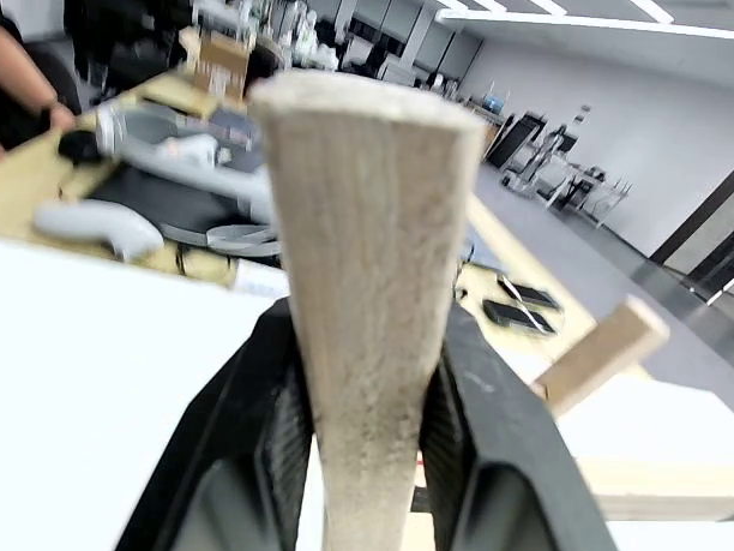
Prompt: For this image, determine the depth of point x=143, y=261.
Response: Approx. 43.1 centimeters

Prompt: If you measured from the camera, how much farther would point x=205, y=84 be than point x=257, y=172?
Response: Approx. 59.4 centimeters

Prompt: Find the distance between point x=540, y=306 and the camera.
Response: Approx. 82.1 centimeters

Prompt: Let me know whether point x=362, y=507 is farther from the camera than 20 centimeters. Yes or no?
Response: No

